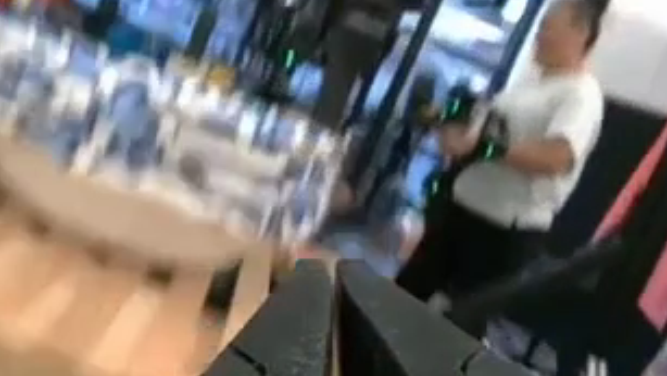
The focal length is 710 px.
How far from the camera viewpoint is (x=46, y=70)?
275 mm

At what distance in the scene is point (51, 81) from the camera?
273 mm

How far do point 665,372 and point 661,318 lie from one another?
28.4 cm

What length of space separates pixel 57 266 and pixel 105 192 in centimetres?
3.4

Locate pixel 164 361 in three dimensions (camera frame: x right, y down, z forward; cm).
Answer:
(-5.7, 5.8, 23.2)

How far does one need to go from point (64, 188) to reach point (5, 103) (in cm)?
4.4

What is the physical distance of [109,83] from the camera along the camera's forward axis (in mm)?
273

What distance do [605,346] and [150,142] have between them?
68.9 cm

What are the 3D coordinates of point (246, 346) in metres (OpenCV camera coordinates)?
(-0.009, 0.017, 0.075)

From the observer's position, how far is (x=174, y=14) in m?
5.001

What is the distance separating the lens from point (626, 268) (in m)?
0.805

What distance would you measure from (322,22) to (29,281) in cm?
33.6

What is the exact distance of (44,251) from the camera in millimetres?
272

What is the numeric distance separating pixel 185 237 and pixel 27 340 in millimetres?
88

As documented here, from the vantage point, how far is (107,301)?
0.255 m

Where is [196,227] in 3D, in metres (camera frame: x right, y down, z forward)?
(-0.056, 0.016, 0.283)

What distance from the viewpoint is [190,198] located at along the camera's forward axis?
0.280 m

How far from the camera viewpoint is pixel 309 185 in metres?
0.308
